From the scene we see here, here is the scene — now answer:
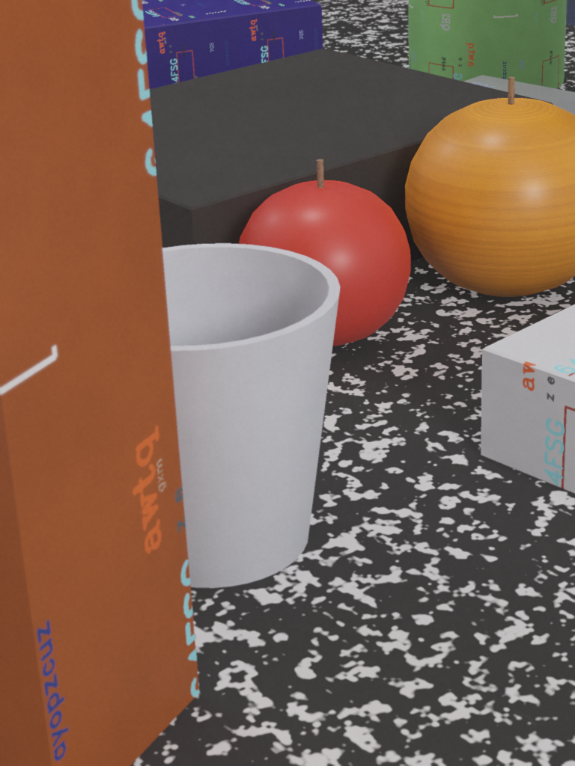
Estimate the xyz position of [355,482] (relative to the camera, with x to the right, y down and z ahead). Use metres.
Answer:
(0.021, 0.031, 0.482)

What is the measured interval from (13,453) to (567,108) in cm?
51.7

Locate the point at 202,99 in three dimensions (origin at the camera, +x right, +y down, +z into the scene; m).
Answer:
(-0.039, -0.130, 0.704)

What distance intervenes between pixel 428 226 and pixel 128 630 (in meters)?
0.280

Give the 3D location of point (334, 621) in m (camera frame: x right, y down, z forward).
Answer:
(0.013, 0.064, 0.414)

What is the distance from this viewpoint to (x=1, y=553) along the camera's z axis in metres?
0.312

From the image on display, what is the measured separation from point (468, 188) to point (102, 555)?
282 mm

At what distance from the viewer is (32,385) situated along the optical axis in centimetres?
30.2

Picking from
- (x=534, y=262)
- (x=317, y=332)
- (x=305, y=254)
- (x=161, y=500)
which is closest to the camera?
(x=161, y=500)

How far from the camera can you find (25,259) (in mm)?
293

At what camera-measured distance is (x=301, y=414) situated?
0.413 meters

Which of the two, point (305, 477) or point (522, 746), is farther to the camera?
point (305, 477)

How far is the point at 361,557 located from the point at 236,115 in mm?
291

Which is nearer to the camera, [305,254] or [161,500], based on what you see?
[161,500]

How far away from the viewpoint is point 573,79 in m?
0.911

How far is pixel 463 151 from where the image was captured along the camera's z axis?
22.68 inches

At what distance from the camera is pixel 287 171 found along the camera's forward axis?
0.600m

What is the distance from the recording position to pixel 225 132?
2.141ft

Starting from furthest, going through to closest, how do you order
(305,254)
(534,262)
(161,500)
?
(534,262) → (305,254) → (161,500)

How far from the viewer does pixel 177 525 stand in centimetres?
36.2

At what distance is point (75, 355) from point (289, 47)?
55.0 cm

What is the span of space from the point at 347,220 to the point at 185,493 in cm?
16.2
